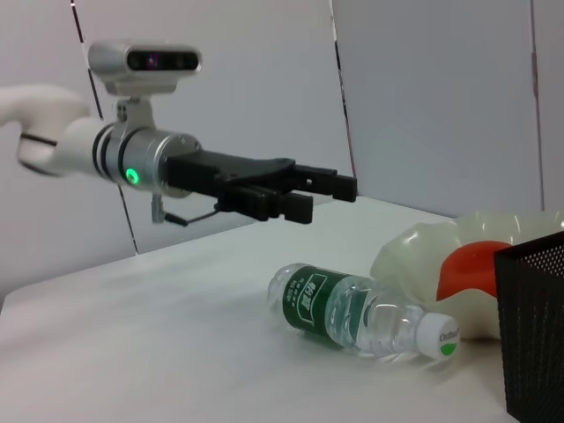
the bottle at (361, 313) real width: 60 mm.
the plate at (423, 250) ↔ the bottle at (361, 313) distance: 152 mm.
